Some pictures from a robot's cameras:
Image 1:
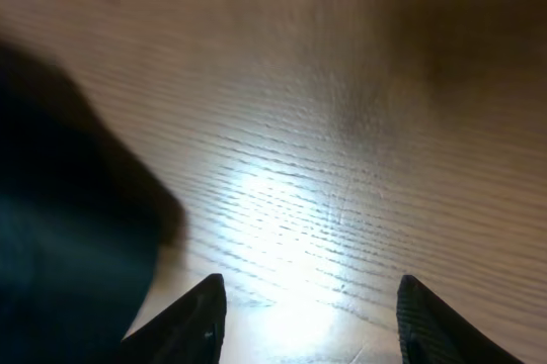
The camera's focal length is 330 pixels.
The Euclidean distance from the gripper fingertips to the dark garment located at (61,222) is 15.1 cm.
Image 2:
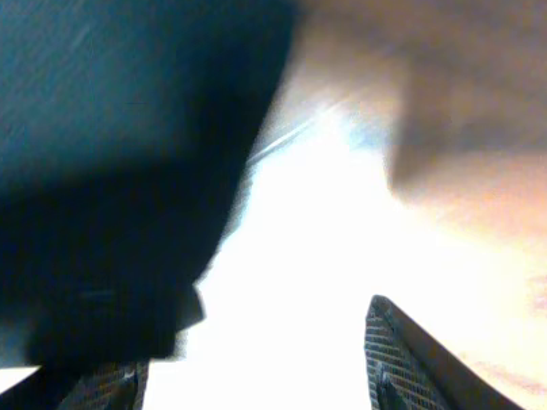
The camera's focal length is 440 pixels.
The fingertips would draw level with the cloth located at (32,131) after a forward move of 4.1 cm.
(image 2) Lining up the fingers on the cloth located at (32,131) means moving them 6.2 cm left and 3.1 cm up.
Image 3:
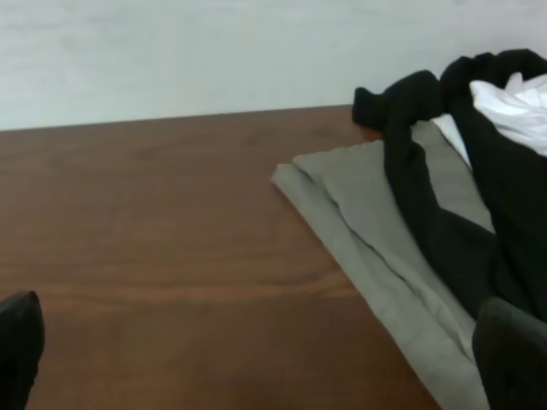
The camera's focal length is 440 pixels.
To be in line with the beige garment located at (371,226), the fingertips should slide 9.1 cm right.
